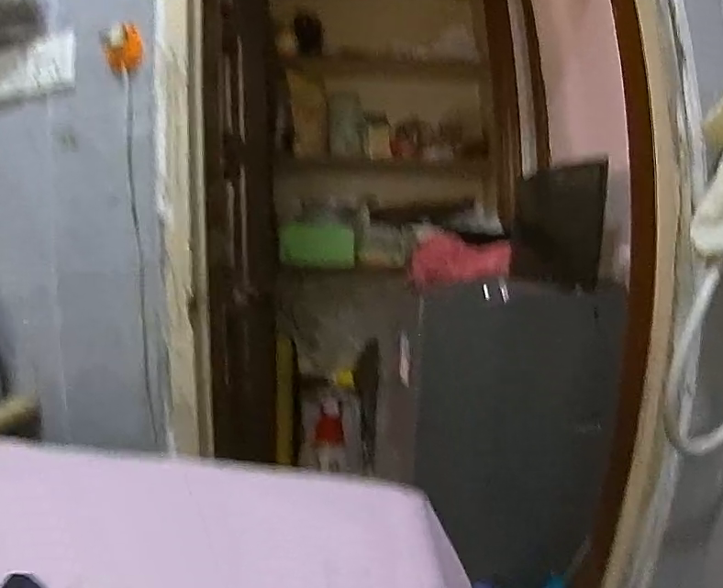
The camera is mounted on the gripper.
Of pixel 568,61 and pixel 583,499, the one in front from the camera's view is pixel 583,499.
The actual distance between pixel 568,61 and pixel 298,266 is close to 1.16 m.
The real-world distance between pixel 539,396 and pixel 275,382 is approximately 0.81 m.
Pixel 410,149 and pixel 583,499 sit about 1.33 m from each other.
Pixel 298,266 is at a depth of 2.02 m.
